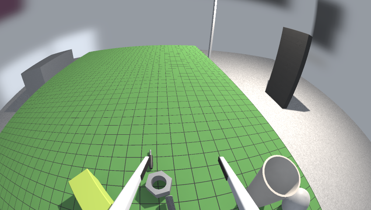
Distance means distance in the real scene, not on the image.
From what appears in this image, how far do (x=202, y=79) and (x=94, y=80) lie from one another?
0.47m

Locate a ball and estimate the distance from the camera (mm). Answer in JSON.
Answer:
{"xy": [297, 201], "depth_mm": 122}

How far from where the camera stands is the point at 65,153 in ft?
0.69

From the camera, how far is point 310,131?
134.4 cm

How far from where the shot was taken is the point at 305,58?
127.5cm

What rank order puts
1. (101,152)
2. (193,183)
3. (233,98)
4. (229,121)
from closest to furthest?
(193,183), (101,152), (229,121), (233,98)

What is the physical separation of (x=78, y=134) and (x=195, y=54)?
2.711 ft

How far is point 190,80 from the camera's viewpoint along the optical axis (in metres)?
0.54

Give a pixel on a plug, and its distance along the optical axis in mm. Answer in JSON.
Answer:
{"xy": [151, 163], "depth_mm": 227}

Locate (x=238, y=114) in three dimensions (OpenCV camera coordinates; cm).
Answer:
(15.2, 2.8, 37.2)

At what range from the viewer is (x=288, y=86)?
1594 mm

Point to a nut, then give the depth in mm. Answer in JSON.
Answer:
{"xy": [157, 178], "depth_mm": 201}

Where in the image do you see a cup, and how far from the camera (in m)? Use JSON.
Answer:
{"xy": [277, 179], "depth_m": 0.165}

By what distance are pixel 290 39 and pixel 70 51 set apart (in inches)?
135.88

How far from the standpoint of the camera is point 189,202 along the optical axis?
0.18 m

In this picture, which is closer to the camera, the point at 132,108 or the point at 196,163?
the point at 196,163

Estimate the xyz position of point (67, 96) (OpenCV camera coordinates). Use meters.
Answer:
(-0.457, -0.031, 0.390)

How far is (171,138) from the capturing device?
0.29m

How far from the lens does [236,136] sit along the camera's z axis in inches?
11.93

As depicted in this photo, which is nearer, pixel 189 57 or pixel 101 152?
pixel 101 152

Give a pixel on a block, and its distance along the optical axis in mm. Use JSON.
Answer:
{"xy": [90, 192], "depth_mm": 130}

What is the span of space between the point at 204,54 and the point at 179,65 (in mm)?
314
